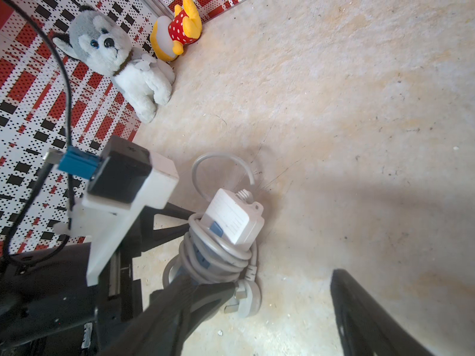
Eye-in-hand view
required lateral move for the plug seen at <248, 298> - left
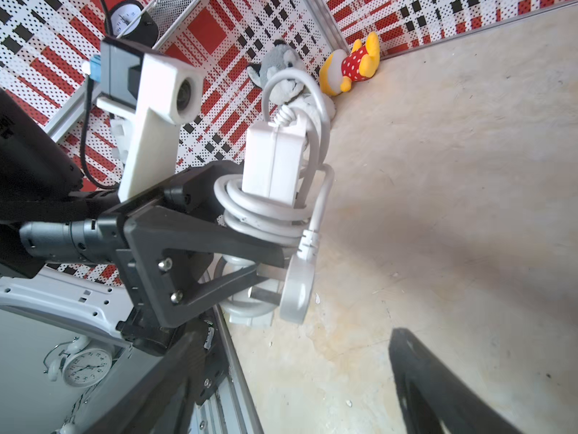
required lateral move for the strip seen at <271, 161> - left
